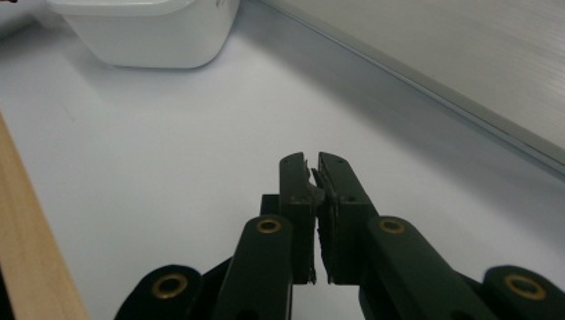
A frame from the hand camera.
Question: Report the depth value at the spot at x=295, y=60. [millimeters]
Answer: Roughly 239 millimeters.

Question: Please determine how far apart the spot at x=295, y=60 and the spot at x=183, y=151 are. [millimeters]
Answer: Roughly 112 millimeters.

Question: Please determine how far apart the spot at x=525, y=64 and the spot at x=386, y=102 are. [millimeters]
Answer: Roughly 87 millimeters.

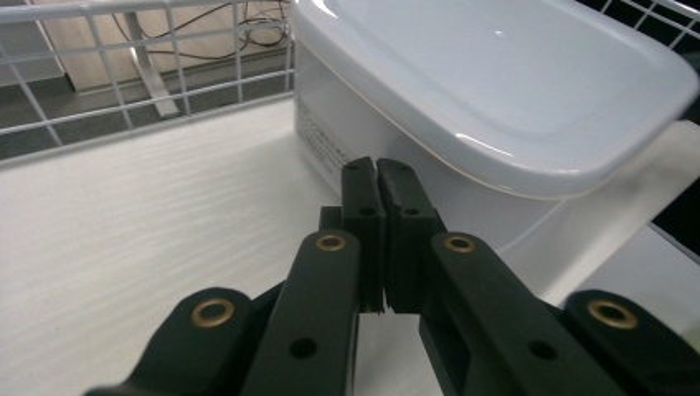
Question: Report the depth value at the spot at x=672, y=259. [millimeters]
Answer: Roughly 429 millimeters.

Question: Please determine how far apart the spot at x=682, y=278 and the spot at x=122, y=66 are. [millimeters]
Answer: Roughly 1742 millimeters.

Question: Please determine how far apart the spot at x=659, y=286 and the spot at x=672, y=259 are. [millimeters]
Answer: Roughly 57 millimeters.

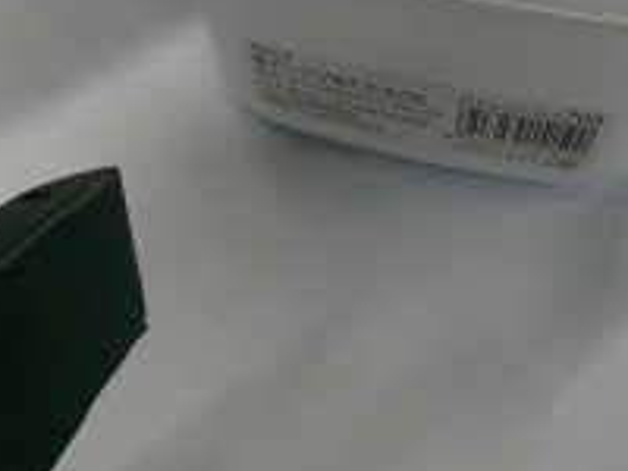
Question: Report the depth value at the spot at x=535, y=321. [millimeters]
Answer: Roughly 128 millimeters.

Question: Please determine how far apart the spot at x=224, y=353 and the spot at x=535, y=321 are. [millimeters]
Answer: Roughly 59 millimeters.

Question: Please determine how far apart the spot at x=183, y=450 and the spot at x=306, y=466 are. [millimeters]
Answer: Roughly 21 millimeters.

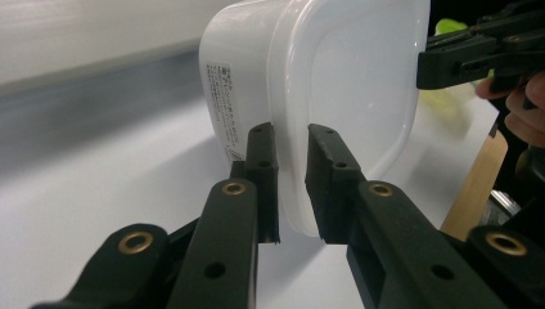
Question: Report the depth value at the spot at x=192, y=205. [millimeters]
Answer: Roughly 163 millimeters.

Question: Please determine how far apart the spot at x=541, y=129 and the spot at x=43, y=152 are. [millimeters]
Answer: Roughly 308 millimeters.

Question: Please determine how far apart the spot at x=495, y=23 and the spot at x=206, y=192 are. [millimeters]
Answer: Roughly 212 millimeters.

